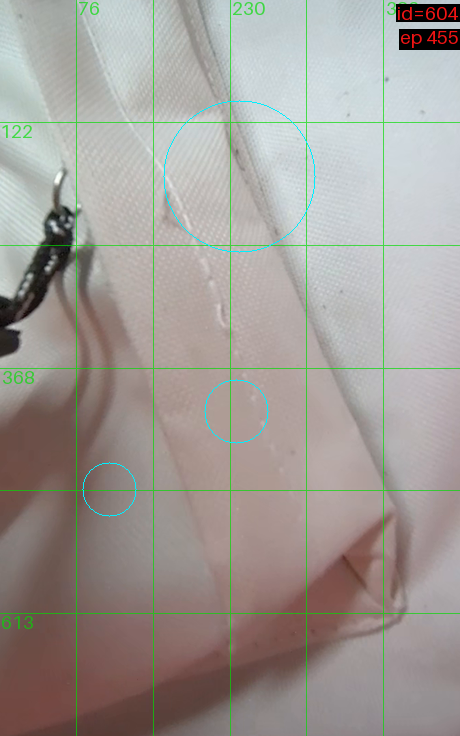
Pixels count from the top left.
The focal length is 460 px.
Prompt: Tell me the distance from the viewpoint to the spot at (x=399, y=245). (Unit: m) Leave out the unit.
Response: 0.094

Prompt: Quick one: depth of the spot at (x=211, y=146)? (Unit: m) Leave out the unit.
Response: 0.104

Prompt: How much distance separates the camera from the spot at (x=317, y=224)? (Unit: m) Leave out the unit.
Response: 0.099

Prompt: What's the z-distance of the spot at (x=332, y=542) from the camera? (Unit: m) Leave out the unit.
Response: 0.093

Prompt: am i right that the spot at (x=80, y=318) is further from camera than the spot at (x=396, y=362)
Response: Yes

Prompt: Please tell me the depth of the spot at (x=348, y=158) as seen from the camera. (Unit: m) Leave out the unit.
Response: 0.098

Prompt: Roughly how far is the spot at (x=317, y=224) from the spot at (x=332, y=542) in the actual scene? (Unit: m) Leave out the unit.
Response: 0.066

